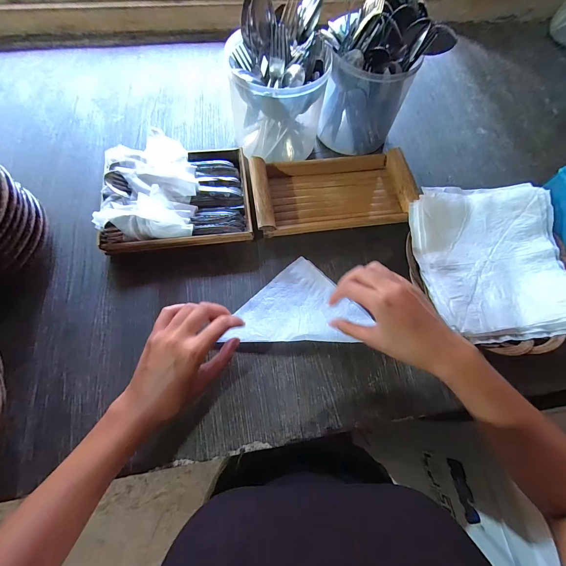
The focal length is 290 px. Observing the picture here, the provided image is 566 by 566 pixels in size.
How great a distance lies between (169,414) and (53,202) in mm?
374

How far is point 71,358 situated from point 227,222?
0.857ft

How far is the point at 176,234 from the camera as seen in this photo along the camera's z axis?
15.47 inches

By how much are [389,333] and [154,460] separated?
295 millimetres

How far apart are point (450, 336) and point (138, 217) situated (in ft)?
1.30

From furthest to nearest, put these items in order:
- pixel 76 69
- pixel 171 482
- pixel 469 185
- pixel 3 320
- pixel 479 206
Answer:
pixel 171 482 > pixel 76 69 > pixel 469 185 > pixel 479 206 > pixel 3 320

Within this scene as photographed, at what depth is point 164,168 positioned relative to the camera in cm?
40.0

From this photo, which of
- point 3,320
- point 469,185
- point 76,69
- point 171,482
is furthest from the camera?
point 171,482

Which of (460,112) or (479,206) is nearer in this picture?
(479,206)

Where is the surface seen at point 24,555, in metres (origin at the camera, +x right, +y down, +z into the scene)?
(-0.210, 0.222, 0.233)

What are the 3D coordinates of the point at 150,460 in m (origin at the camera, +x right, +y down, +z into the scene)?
(-0.148, 0.198, 0.320)

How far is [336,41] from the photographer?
0.38m

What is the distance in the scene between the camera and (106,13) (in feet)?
1.87

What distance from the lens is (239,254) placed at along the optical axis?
0.41 meters

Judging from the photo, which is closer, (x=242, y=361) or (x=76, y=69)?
(x=242, y=361)

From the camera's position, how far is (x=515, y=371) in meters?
0.43

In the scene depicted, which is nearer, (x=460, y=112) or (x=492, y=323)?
(x=492, y=323)

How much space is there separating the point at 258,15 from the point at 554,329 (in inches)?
21.63

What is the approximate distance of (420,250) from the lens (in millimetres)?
396

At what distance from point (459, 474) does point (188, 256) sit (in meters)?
0.59

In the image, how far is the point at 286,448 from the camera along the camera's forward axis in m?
0.47

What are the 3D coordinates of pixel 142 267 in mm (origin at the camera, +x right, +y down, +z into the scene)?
(-192, -21, 392)

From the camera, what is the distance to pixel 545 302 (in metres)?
0.37
